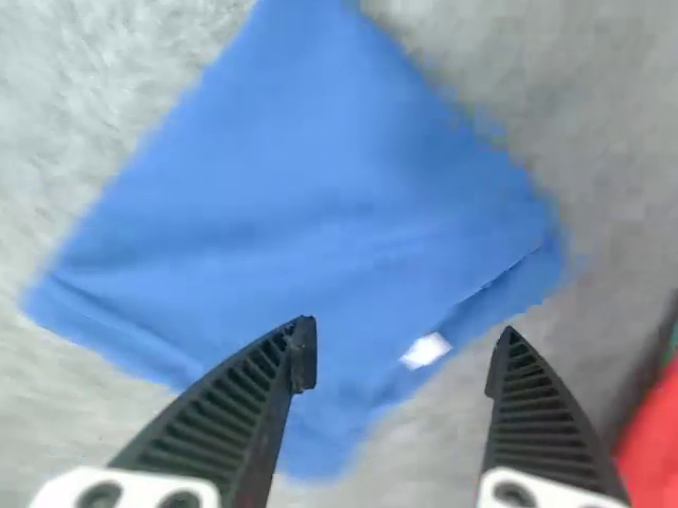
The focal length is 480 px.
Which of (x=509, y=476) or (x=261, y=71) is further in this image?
(x=261, y=71)

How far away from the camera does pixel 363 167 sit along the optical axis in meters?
0.20

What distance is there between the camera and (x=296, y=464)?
0.23 metres

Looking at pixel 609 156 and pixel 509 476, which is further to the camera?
pixel 609 156

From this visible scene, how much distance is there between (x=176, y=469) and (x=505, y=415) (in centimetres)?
6.1

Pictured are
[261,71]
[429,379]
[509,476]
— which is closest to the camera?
[509,476]

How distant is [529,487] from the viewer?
0.07 m

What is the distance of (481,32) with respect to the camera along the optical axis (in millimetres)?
193

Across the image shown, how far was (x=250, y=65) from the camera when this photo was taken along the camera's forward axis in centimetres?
19.7

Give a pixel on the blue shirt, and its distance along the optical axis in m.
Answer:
(306, 212), 0.209 m

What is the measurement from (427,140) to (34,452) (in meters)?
0.24

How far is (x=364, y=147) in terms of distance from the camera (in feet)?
0.66

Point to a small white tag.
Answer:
(426, 350)

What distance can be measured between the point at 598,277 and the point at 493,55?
0.346ft

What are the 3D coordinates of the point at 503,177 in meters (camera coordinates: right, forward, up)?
(0.065, 0.203, 0.033)

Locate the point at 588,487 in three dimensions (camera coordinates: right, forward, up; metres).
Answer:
(0.038, 0.076, -0.037)

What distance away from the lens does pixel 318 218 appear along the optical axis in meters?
0.21

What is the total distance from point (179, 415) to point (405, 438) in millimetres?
161

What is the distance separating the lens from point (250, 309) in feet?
0.72
